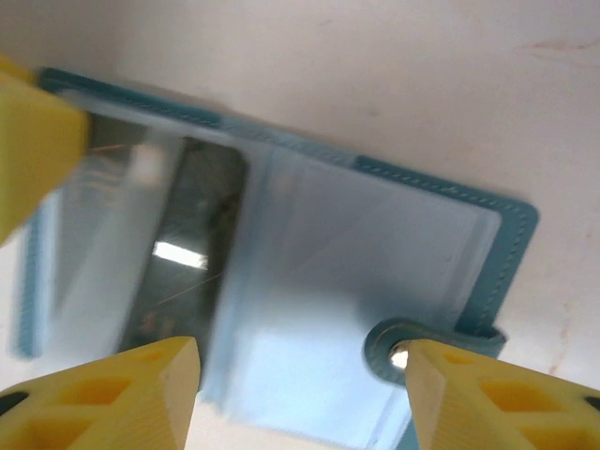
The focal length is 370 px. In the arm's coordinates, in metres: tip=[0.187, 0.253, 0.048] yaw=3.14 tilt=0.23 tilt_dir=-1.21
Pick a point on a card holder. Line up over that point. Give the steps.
Card holder: pixel (309, 253)
Where the gripper would land: (310, 302)
Error right in the image ~ 0.000 m
Error up in the image ~ 0.018 m
Image right, in the arm's axes = (cos(yaw), sin(yaw)) = (cos(3.14), sin(3.14)) = (-1.000, 0.002)
Image up, in the arm's axes = (-sin(yaw), cos(yaw)) = (-0.002, -1.000)
Move = error right * image right + error up * image up = 0.000 * (-1.000, 0.002) + 0.018 * (-0.002, -1.000) = (0.000, -0.018) m
Target = tip + move = (0.187, 0.253) + (0.000, -0.018) = (0.187, 0.235) m
Length of the move = sqrt(0.000**2 + (-0.018)**2) = 0.018 m
Lined up before moving (within 0.02 m)? 0.018 < 0.02, so yes
